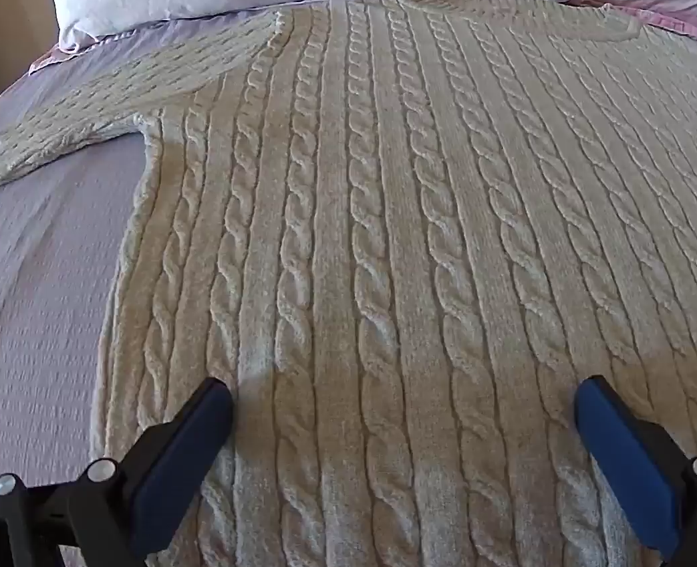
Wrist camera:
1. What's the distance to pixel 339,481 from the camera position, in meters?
0.094
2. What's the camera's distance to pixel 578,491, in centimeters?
8.2
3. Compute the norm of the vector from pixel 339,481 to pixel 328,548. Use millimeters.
18
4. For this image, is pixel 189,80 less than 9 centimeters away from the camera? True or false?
False.
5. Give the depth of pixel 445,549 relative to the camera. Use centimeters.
8.1
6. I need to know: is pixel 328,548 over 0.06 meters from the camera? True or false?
True.
